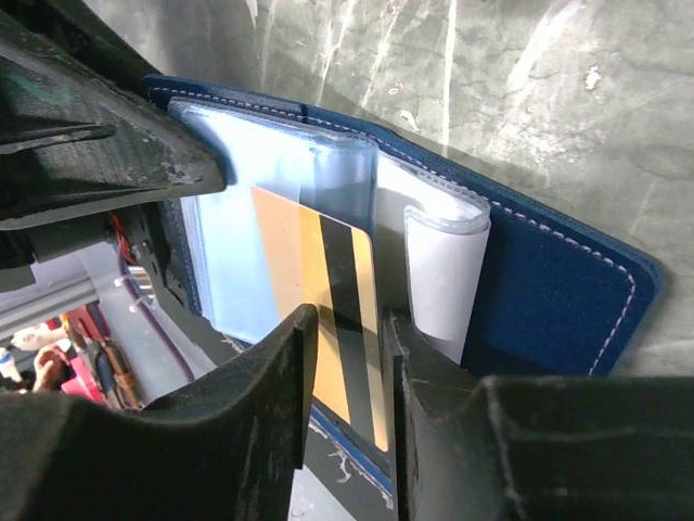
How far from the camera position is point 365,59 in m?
0.121

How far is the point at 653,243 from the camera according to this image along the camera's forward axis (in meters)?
0.084

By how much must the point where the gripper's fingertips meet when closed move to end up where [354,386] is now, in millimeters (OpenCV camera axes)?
(1, 25, 10)

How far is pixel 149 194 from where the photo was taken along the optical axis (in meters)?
0.156

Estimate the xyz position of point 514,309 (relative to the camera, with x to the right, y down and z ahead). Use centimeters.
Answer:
(4.0, 1.2, 11.1)

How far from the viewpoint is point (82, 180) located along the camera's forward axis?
156mm

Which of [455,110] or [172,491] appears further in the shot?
[455,110]

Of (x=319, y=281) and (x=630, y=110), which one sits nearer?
(x=630, y=110)

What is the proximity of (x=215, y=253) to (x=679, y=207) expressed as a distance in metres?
0.146

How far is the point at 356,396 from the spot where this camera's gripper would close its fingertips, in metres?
0.031

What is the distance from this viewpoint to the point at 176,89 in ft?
0.501

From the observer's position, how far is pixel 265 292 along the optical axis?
0.170m

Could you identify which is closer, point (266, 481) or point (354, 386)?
point (266, 481)

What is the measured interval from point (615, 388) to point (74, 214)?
0.546 ft

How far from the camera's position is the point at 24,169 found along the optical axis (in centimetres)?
15.6

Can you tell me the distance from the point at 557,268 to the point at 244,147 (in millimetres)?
95

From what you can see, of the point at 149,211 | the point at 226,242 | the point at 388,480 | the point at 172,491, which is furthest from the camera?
the point at 149,211

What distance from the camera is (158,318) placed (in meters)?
0.423

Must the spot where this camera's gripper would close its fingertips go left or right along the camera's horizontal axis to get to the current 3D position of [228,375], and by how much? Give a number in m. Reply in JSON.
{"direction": "left", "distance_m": 0.025}

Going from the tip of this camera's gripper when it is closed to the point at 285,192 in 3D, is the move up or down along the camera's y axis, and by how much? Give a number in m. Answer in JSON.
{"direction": "up", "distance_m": 0.038}

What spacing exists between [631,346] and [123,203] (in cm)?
15.1

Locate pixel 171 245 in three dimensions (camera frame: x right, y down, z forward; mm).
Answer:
(-115, -10, 316)

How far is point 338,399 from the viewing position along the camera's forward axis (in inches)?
6.58

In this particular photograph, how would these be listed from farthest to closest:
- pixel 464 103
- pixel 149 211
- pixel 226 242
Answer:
pixel 149 211 → pixel 226 242 → pixel 464 103

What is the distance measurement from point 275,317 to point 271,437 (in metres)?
0.087

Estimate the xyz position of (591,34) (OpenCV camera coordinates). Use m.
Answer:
(0.042, -0.039, 0.079)

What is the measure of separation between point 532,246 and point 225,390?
0.069m
